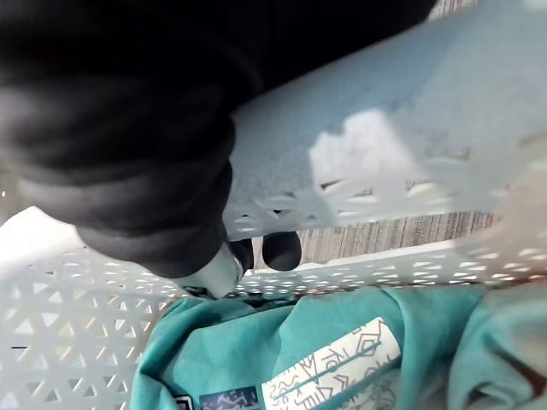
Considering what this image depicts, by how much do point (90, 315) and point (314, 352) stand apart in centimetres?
16.1

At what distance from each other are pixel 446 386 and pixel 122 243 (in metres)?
0.184

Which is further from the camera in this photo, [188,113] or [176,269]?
[176,269]

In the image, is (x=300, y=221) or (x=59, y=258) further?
(x=59, y=258)

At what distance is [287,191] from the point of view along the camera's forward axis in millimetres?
78

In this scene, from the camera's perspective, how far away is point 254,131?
63mm

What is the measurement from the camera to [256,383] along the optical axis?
16.1cm

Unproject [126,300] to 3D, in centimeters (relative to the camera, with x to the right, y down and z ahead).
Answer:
(-11.2, 6.9, 20.9)

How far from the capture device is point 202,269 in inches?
3.46

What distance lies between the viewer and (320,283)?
0.176 meters

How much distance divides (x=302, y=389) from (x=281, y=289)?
0.206 ft

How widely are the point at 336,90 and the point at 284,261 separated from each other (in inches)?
3.32

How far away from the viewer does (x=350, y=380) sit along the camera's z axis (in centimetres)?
14.8

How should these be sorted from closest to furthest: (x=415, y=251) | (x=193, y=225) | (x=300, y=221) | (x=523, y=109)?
1. (x=523, y=109)
2. (x=193, y=225)
3. (x=300, y=221)
4. (x=415, y=251)

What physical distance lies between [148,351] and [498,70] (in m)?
0.209

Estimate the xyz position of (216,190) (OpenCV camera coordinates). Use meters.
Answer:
(-0.012, -0.006, 0.065)

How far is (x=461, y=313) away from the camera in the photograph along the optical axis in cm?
14.7

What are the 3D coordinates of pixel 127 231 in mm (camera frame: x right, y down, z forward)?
(-33, 4, 62)

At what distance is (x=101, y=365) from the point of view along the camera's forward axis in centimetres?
18.5

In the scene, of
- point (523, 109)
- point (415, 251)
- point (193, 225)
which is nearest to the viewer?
point (523, 109)

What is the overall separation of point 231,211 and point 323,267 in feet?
0.267

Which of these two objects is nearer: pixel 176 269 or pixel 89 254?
pixel 176 269

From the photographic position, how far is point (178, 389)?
0.549ft
